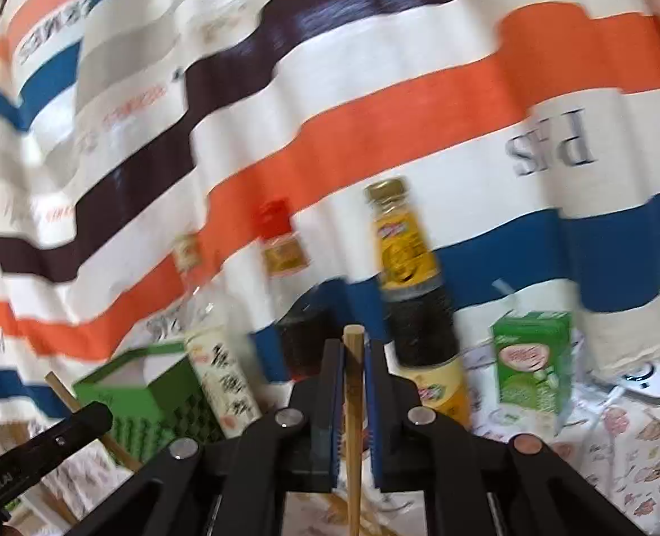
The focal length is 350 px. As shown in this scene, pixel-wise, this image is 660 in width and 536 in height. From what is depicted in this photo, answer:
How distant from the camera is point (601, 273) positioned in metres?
0.169

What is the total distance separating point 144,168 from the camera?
1.158 ft

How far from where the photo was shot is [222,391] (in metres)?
0.328

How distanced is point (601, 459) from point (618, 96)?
31.7cm

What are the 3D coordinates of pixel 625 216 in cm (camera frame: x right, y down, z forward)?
(17.8, -3.0, 15.0)

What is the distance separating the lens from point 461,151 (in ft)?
0.849

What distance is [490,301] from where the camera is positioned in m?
0.290

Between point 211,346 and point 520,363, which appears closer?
point 520,363

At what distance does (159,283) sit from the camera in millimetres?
409

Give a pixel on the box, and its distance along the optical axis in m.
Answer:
(153, 398), 0.288 m

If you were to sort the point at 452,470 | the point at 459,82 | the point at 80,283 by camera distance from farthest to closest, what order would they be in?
the point at 80,283 > the point at 459,82 > the point at 452,470

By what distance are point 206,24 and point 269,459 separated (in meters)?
0.387

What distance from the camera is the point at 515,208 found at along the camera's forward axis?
10.28 inches

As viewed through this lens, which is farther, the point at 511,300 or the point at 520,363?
the point at 511,300

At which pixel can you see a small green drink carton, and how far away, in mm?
[533,364], 241 mm

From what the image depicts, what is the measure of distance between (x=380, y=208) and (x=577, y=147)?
0.492 feet

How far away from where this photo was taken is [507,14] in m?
0.165

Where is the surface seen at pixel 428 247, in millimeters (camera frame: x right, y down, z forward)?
(75, -15, 257)

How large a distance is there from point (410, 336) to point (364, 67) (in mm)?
219
